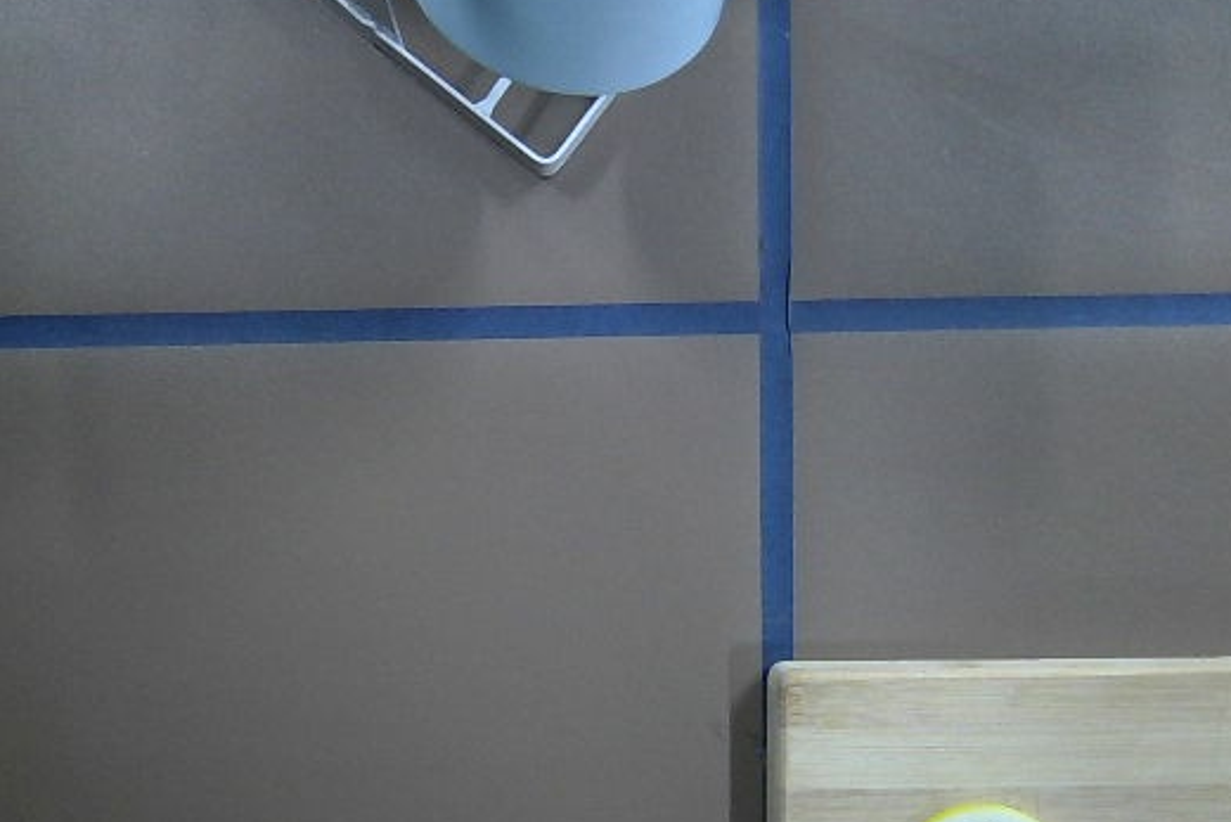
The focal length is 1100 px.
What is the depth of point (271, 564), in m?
0.342
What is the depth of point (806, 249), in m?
0.336
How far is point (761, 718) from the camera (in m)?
0.343
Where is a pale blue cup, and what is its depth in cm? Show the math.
Pixel: (578, 29)
Edge pixels: (439, 29), (713, 29)
Apparent size = 713 − 439 = 274 px
True size ≈ 6.0 cm
Distance from the camera = focal length × true size / apparent size = 1100 × 6.0 / 274 = 24.1 cm
